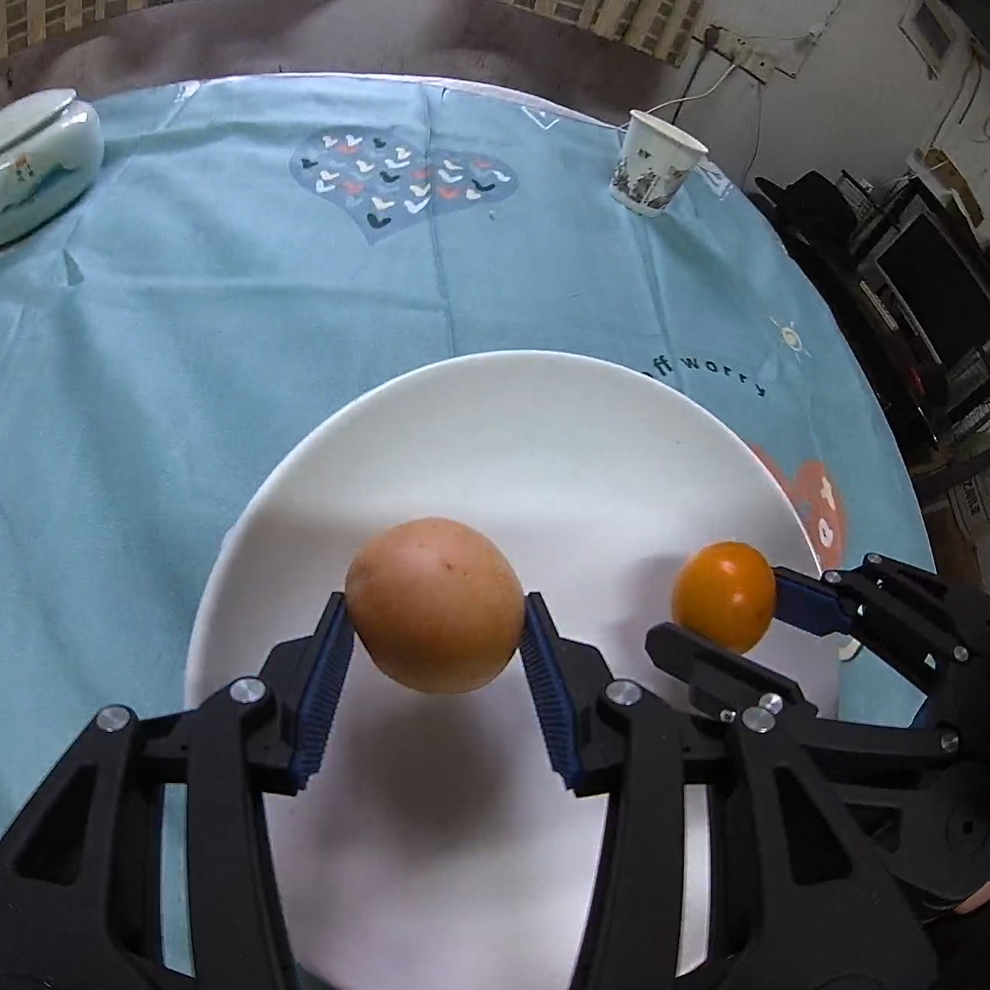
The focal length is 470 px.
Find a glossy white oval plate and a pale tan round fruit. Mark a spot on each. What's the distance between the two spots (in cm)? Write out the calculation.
Glossy white oval plate: at (435, 857), depth ≈ 11.7 cm
Pale tan round fruit: at (432, 592), depth ≈ 10.1 cm
Offset in the image plane ≈ 9.8 cm
Depth offset = 11.7 - 10.1 = 1.6 cm
Straight-line distance = √(offset in the image plane² + depth offset²) = √(9.8² + 1.6²) = 9.9 cm
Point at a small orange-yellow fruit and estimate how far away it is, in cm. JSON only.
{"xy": [723, 596], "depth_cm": 11.7}
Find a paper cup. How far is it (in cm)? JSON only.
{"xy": [660, 152], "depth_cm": 27.0}
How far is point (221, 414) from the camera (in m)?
0.173
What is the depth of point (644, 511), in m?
0.182
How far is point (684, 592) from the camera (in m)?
0.129
